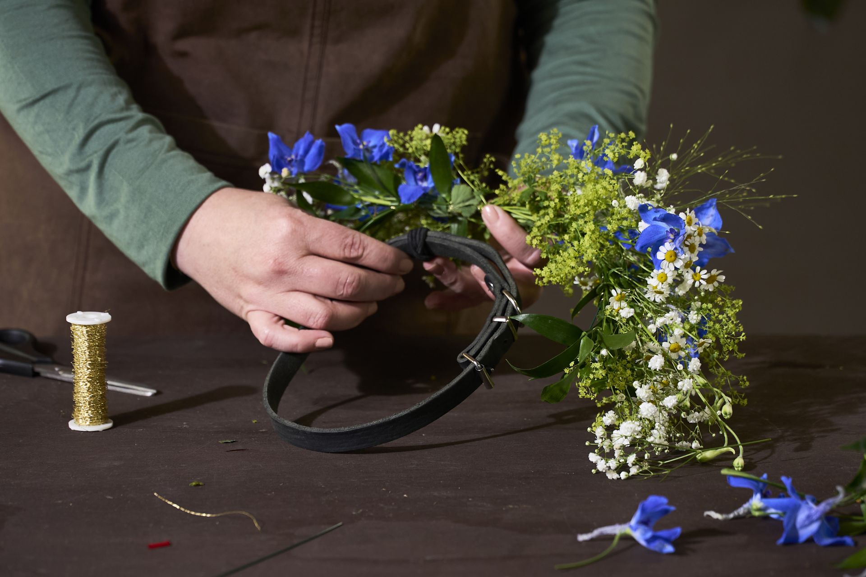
From the image, estimate how long the leather strap loop really is. I need it in cm. Roughly is fine. Tell me briefly.
Answer: close to 19 cm
How long would the spool of gold wire at (x=89, y=371) be if I held it up to a ruler (cm)? Roughly is fine. Tell me briefly.
Answer: 8 cm, roughly.
